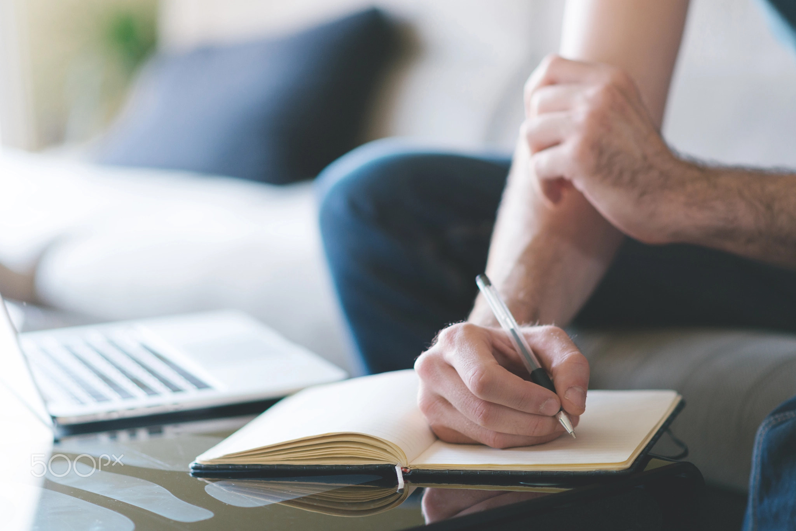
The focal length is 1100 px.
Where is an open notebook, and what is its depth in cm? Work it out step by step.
Pixel: (414, 446)
Endpoints: (191, 465), (665, 426)
Size in pixels = √((665 − 191)² + (465 − 426)²) = 476 px
Real size ≈ 26.5 cm
Distance = focal length × real size / size in pixels = 1100 × 26.5 / 476 = 61.2 cm
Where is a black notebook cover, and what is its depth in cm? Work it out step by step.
Pixel: (433, 475)
Endpoints: (194, 475), (644, 463)
Size in pixels = √((644 − 194)² + (475 − 463)²) = 450 px
Real size ≈ 24.1 cm
Distance = focal length × real size / size in pixels = 1100 × 24.1 / 450 = 58.9 cm
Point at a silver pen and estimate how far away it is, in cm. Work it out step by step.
Pixel: (520, 343)
Endpoints: (480, 275), (575, 437)
Size in pixels = √((575 − 480)² + (437 − 275)²) = 188 px
Real size ≈ 10.8 cm
Distance = focal length × real size / size in pixels = 1100 × 10.8 / 188 = 63.2 cm
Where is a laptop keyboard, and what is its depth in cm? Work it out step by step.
Pixel: (106, 368)
Endpoints: (29, 361), (211, 386)
Size in pixels = √((211 − 29)² + (386 − 361)²) = 184 px
Real size ≈ 14.1 cm
Distance = focal length × real size / size in pixels = 1100 × 14.1 / 184 = 84.3 cm
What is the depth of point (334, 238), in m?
1.056
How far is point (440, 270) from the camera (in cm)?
102.7
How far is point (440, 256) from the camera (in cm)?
104.0
